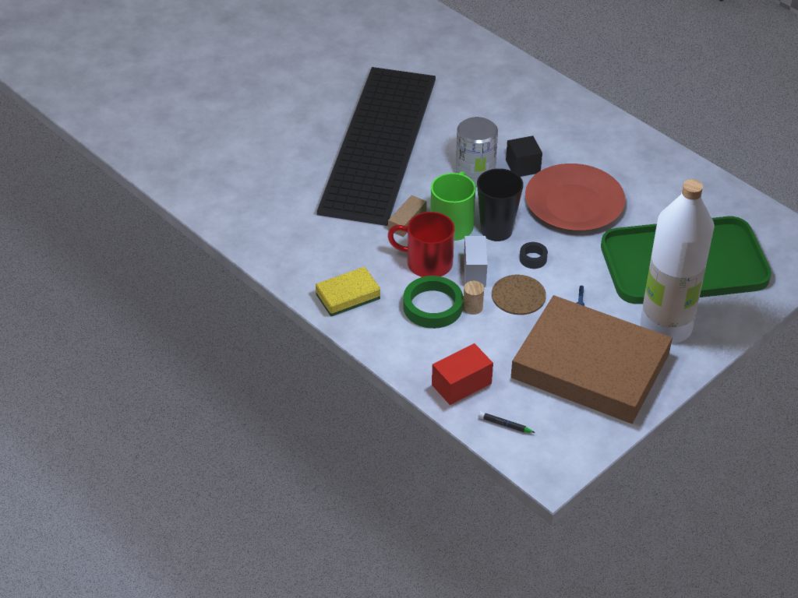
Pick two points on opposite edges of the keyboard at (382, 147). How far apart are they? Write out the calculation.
Actual size ≈ 13.0 cm
Edges: (346, 135), (409, 156)
Size in the image = sqrt((409 - 346)^2 + (156 - 135)^2) = 66 px
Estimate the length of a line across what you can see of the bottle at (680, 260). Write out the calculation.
Actual size ≈ 8.7 cm
Edges: (651, 255), (705, 266)
Size in the image = sqrt((705 - 651)^2 + (266 - 255)^2) = 55 px
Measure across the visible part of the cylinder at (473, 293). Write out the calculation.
Actual size ≈ 5.6 cm
Edges: (473, 281), (473, 314)
Size in the image = 314 - 281 = 33 px
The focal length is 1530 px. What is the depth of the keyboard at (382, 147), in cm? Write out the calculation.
Depth = focal length * actual size / size in the image = 1530 * 13.0 / 66 = 301.4 cm
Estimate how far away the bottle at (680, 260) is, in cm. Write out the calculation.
Depth = focal length * actual size / size in the image = 1530 * 8.7 / 55 = 242.0 cm
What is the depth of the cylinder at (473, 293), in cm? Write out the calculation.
Depth = focal length * actual size / size in the image = 1530 * 5.6 / 33 = 259.6 cm
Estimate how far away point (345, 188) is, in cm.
277.7
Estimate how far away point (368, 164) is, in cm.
282.1
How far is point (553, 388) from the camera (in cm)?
244.7
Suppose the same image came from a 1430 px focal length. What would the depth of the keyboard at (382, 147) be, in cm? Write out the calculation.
Depth = focal length * actual size / size in the image = 1430 * 13.0 / 66 = 281.7 cm
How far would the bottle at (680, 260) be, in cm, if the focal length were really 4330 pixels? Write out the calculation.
Depth = focal length * actual size / size in the image = 4330 * 8.7 / 55 = 684.9 cm
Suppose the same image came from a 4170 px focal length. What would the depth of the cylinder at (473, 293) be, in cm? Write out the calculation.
Depth = focal length * actual size / size in the image = 4170 * 5.6 / 33 = 707.6 cm
